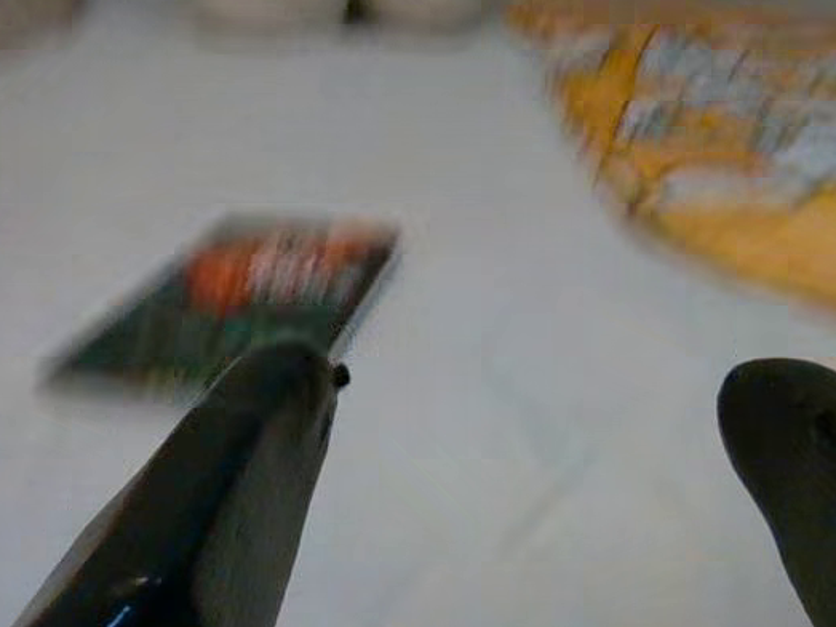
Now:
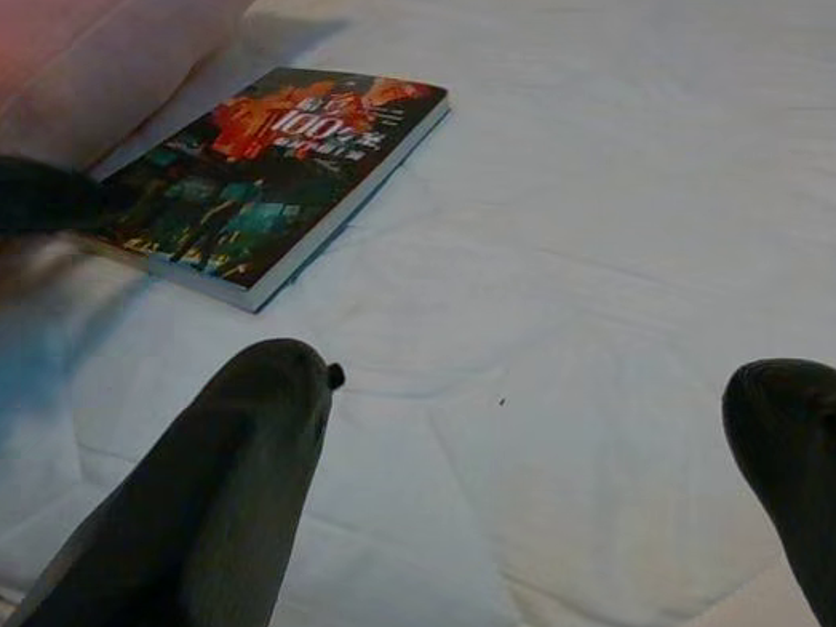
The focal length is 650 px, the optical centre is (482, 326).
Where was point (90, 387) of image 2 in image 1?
out of view
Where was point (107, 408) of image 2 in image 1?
out of view
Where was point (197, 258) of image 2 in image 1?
out of view
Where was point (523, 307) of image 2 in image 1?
hidden
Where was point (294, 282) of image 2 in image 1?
out of view
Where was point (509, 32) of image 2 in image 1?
[181, 207]
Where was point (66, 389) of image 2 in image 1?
out of view
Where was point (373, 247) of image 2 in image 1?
[21, 412]
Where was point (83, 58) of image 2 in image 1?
out of view
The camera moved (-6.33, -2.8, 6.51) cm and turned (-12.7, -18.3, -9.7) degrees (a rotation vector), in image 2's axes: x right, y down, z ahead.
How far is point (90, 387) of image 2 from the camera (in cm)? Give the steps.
Same point in image 1: out of view, so can't triangulate
Depth by eye ≈ 27.8 cm
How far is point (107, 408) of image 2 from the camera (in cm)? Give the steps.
Same point in image 1: out of view, so can't triangulate
Depth by eye ≈ 27.2 cm
